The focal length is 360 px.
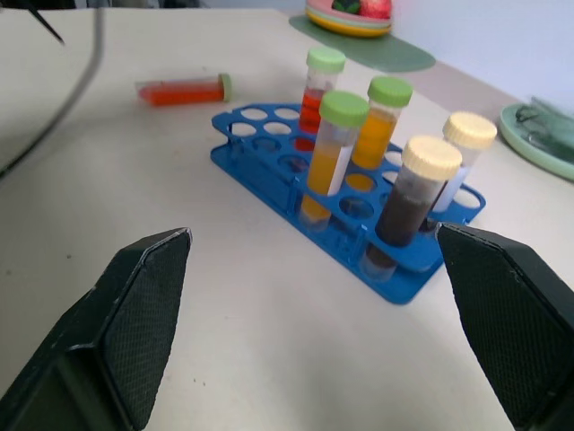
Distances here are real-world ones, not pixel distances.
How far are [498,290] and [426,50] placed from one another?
800 mm

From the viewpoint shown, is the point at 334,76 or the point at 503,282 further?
the point at 334,76

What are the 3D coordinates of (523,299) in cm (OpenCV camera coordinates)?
(4.6, 1.6, 6.7)

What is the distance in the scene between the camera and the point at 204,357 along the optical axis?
21.5 centimetres

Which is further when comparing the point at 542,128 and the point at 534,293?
the point at 542,128

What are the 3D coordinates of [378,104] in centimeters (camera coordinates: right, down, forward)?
(7.8, -8.7, 28.3)

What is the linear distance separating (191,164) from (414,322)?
24.8 cm

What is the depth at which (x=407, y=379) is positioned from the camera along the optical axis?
0.220 m

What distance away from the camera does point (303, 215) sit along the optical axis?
0.301 meters

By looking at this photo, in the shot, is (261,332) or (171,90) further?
(171,90)

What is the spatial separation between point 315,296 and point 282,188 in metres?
0.100

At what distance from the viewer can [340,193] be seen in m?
0.287

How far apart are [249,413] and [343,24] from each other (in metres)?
0.718

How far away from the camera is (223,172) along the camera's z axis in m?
0.354

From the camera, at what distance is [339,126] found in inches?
9.74

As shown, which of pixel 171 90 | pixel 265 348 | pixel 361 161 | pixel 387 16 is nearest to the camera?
pixel 265 348

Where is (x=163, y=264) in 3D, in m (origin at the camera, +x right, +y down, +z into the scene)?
(-0.027, 0.011, 0.080)

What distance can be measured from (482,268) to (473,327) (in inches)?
0.57

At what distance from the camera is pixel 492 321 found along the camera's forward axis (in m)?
0.075

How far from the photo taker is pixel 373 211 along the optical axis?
28.0 centimetres

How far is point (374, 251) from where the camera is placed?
0.862ft

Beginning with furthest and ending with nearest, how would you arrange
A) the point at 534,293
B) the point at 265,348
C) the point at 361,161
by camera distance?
the point at 361,161 → the point at 265,348 → the point at 534,293

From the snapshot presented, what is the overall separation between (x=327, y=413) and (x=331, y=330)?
5.4cm
